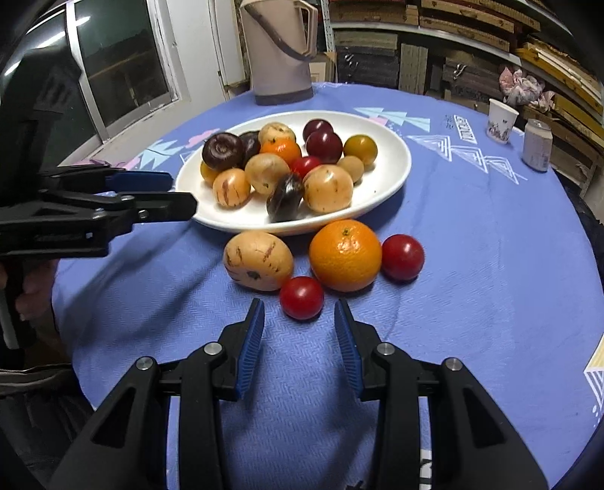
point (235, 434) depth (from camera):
9.7 cm
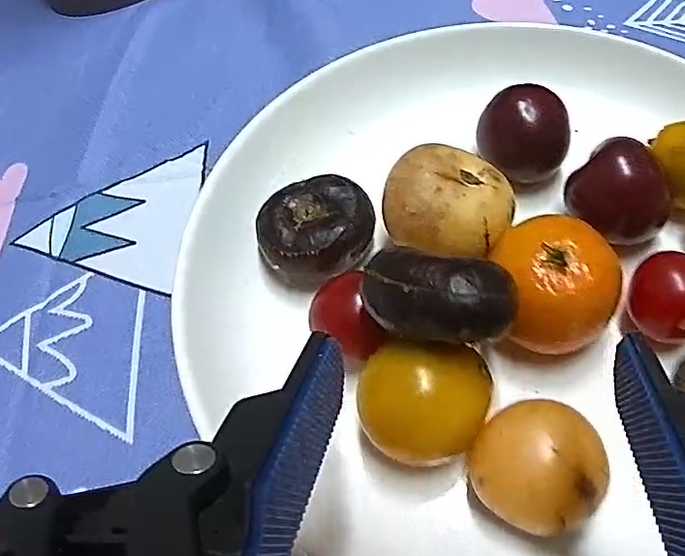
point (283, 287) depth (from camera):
22.1 cm
